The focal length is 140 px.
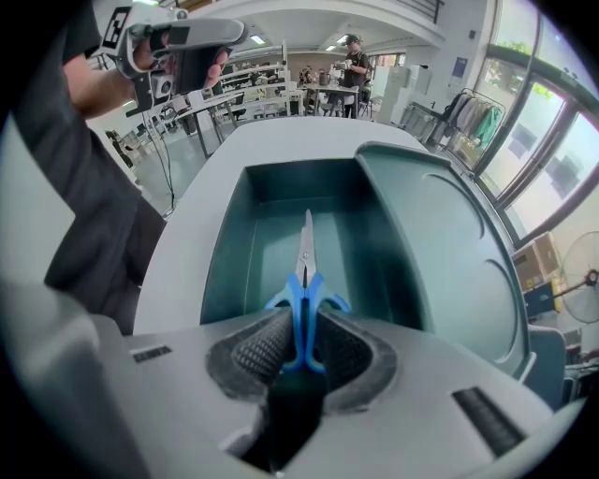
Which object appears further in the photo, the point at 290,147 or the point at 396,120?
the point at 396,120

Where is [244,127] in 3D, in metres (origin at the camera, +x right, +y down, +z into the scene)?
(-0.195, -0.354, 0.367)

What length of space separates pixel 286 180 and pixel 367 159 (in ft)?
0.315

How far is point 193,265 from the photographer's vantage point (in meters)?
0.141

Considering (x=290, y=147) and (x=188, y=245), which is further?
(x=290, y=147)

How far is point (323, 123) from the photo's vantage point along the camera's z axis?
1.174 ft

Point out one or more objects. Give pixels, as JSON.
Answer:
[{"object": "box", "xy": [228, 252]}, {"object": "scissors", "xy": [304, 280]}]

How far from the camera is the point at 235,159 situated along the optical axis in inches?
10.11

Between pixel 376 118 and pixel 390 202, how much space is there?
4.684 m

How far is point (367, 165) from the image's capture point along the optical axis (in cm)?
12.7

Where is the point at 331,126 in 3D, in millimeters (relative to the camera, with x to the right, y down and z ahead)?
(77, -321, 345)

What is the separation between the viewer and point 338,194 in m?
0.188

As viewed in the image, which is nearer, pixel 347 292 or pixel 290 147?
pixel 347 292

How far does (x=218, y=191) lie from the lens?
8.08 inches

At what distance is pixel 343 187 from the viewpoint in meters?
0.178

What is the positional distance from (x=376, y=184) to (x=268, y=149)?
259mm

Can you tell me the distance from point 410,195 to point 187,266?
251 millimetres

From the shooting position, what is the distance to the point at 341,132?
0.323m
